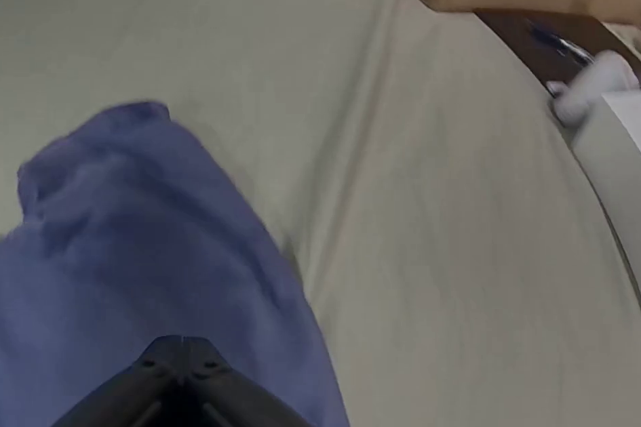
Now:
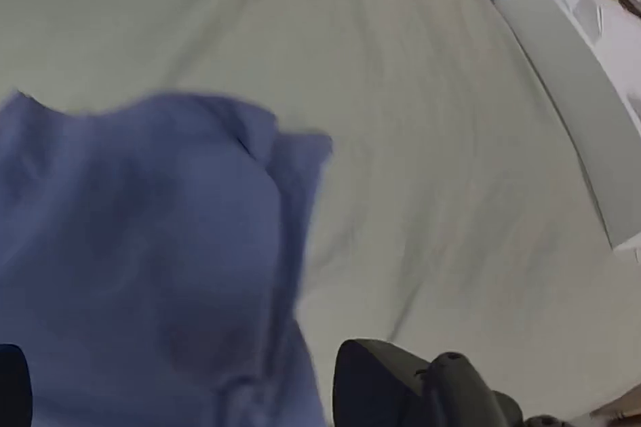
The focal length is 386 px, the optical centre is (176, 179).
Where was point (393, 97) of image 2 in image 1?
[474, 405]
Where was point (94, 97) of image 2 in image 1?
out of view
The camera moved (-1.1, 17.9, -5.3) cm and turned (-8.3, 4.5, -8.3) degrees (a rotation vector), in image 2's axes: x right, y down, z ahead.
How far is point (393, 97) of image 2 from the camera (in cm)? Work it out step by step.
Same point in image 1: (474, 405)
Lens distortion: too large to triangulate
Depth ~ 23.1 cm
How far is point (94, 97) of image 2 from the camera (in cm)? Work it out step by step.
Same point in image 1: out of view, so can't triangulate
Depth ~ 24.7 cm
